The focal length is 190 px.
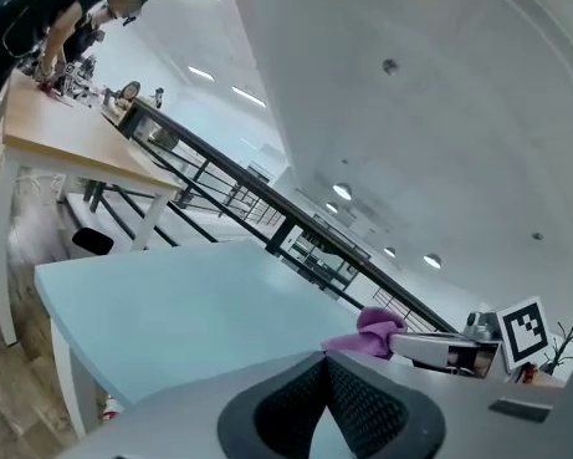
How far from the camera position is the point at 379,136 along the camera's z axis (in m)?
3.26

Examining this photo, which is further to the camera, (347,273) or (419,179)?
(347,273)

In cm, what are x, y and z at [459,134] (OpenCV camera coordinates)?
(251.2, -157.7, 199.5)

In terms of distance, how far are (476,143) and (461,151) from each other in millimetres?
301

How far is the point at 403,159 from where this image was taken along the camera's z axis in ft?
10.71

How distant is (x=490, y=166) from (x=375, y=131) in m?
2.15

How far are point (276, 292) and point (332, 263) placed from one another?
786.2cm

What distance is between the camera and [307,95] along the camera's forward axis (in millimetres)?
2910

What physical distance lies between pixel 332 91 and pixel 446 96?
6.215 ft

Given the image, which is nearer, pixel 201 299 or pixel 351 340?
pixel 351 340

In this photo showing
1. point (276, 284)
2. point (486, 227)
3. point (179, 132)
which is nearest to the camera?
point (276, 284)

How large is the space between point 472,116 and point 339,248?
2871 mm

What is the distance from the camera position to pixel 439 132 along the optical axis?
225.0 cm

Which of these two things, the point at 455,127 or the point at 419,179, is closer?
the point at 455,127

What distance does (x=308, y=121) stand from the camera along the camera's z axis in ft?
11.93

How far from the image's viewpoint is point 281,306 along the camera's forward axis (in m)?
0.48

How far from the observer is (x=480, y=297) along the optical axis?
313.1cm

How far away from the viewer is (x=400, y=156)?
10.665ft

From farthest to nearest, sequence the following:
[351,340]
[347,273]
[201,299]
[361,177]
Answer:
[347,273] → [361,177] → [201,299] → [351,340]

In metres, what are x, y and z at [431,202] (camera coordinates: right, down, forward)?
(3.248, -0.727, 3.471)

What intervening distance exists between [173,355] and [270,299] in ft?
1.06

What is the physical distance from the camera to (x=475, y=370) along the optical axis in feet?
0.33

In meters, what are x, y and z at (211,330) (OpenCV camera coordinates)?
(-0.118, 0.147, 0.259)
